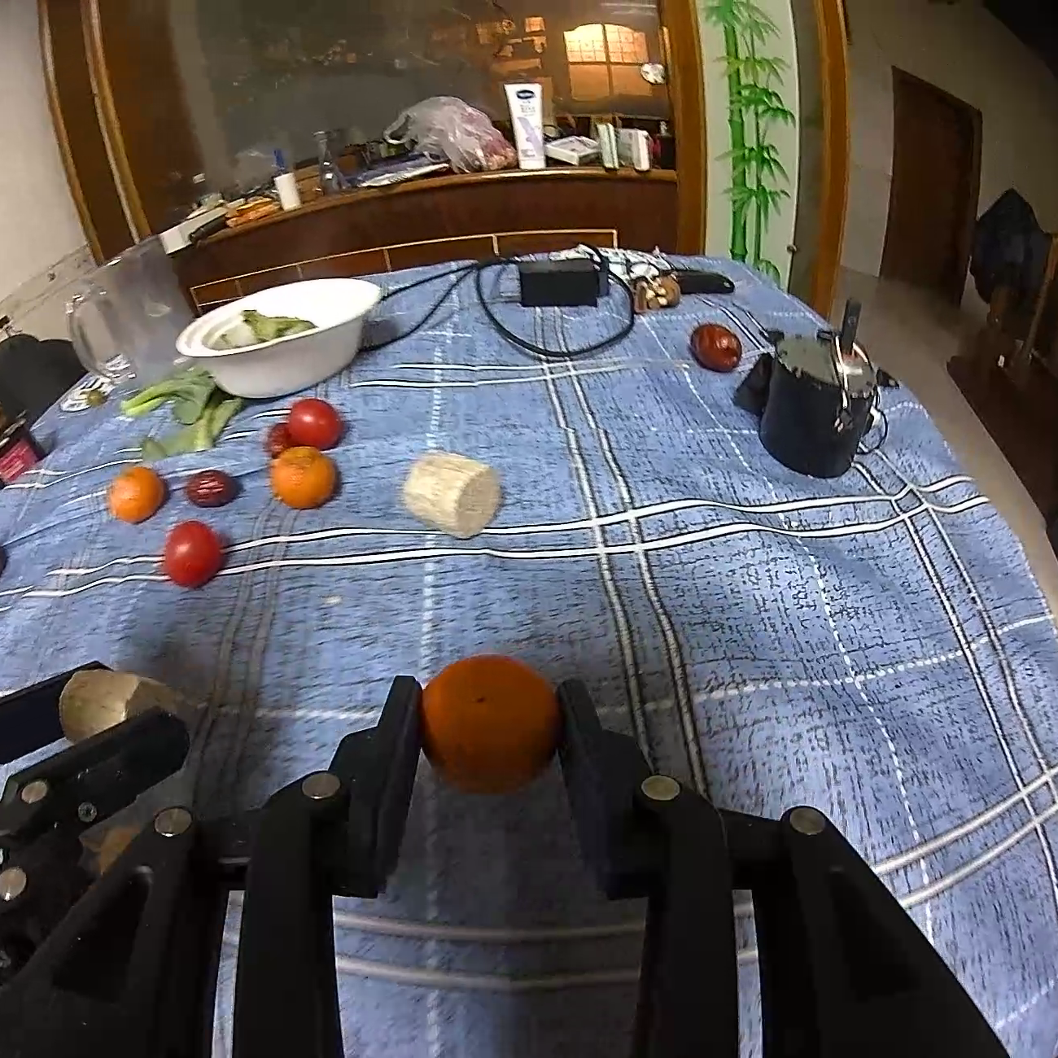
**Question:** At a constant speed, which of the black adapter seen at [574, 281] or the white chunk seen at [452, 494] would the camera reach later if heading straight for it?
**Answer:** the black adapter

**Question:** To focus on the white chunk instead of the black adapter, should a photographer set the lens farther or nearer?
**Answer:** nearer

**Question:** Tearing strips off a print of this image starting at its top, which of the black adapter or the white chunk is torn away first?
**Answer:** the black adapter

